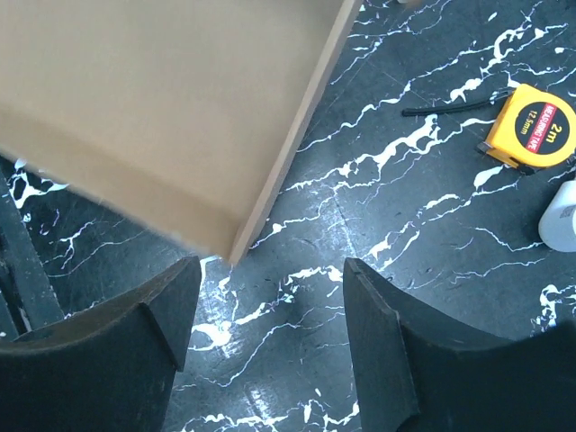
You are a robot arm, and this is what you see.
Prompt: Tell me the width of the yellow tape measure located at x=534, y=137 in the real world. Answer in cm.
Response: 6 centimetres

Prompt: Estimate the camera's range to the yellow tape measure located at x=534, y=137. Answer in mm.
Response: 283 millimetres

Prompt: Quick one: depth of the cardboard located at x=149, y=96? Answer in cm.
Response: 25 centimetres

